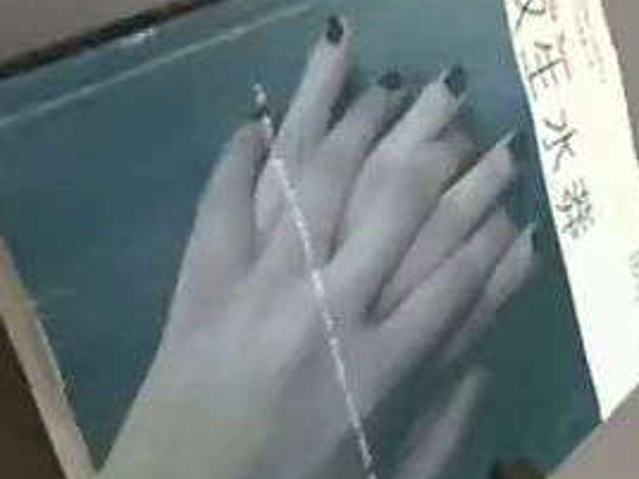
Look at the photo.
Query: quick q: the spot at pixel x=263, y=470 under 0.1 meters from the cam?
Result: no
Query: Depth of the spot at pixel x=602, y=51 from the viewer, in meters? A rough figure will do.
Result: The distance between the lens and the spot at pixel x=602, y=51 is 0.29 meters.
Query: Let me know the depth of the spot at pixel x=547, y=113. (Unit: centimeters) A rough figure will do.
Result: The camera is separated from the spot at pixel x=547, y=113 by 27 centimeters.
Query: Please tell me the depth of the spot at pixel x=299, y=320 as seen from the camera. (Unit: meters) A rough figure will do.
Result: Relative to the camera, the spot at pixel x=299, y=320 sits at a depth of 0.21 meters.
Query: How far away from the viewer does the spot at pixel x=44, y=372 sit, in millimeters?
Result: The estimated depth of the spot at pixel x=44, y=372 from the camera is 172 millimeters.
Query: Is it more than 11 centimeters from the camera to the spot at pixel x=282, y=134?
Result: yes
